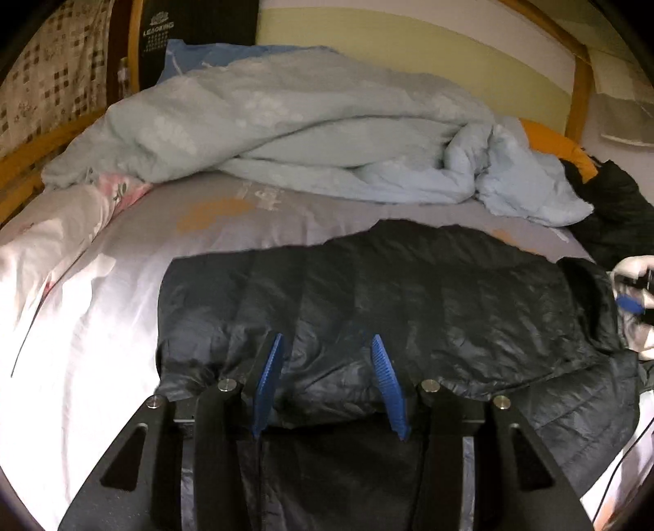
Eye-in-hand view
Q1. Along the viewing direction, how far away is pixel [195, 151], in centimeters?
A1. 42 centimeters

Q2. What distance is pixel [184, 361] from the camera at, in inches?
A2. 6 inches

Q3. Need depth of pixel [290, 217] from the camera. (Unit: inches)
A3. 16 inches

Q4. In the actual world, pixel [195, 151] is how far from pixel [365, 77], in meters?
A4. 0.42 meters

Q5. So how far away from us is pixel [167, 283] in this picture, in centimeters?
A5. 20 centimeters

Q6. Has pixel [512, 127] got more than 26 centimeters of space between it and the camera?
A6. Yes

